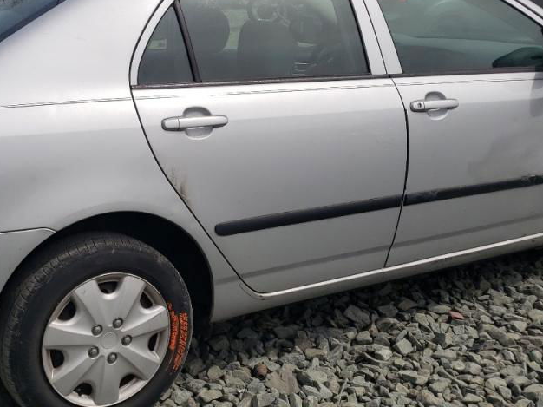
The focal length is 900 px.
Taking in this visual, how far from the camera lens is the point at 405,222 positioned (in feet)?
11.6

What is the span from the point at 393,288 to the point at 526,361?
80cm

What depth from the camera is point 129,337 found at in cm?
289

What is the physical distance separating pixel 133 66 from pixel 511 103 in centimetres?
166

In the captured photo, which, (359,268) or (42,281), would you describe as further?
(359,268)

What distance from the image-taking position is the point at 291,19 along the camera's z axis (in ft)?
10.9

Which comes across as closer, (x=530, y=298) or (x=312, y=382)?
(x=312, y=382)

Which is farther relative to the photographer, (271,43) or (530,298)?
(530,298)

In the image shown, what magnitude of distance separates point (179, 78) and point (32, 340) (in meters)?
0.98

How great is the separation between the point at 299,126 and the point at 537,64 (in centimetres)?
134

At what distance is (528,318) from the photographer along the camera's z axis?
392 cm

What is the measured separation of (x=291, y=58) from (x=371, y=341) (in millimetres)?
1203

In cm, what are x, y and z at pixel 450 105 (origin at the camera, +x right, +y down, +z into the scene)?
(69, -38, 355)

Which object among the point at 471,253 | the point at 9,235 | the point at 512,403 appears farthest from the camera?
the point at 471,253

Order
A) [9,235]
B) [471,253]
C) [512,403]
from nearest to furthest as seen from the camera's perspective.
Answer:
1. [9,235]
2. [512,403]
3. [471,253]

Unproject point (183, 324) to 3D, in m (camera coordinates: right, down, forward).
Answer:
(-0.30, 0.41, 3.04)

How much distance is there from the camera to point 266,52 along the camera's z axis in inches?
128

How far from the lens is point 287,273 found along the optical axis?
3301 mm

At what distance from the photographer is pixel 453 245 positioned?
3.76 metres

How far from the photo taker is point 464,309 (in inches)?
157

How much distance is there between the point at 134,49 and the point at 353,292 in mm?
1738

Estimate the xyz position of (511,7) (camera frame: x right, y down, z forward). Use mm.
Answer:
(1033, -849, 3980)

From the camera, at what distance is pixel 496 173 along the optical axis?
3.74 meters
